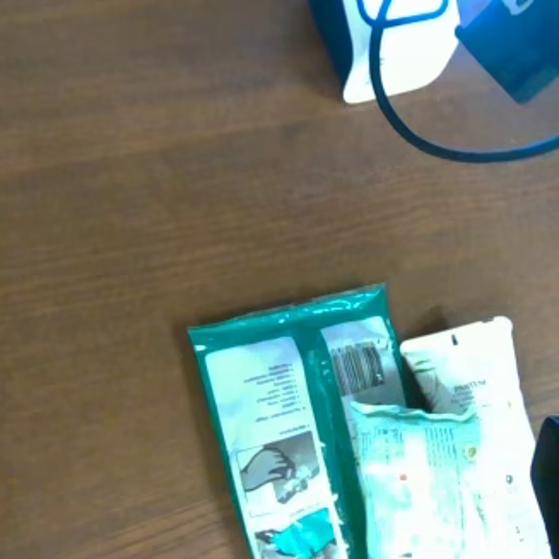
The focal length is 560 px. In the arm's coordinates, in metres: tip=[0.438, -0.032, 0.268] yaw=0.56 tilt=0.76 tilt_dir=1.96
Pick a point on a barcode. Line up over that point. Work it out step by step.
Barcode: at (358, 366)
Spot straight below the gripper: (191, 428)
Gap right in the image ≈ 0.109 m
Gap up in the image ≈ 0.042 m
Image right, in the arm's axes = (cos(yaw), sin(yaw)) = (cos(0.56), sin(0.56)) = (0.847, 0.531)
Image up, in the arm's axes = (-sin(yaw), cos(yaw)) = (-0.531, 0.847)
Move = gap right × image right + gap up × image up = 0.109 × (0.847, 0.531) + 0.042 × (-0.531, 0.847) = (0.070, 0.093) m
New position = tip + move = (0.438, -0.032) + (0.070, 0.093) = (0.508, 0.061) m
Distance to move = √(0.070² + 0.093²) = 0.116 m
Lined up before moving (within 0.02 m)? 0.116 ≥ 0.02, so no
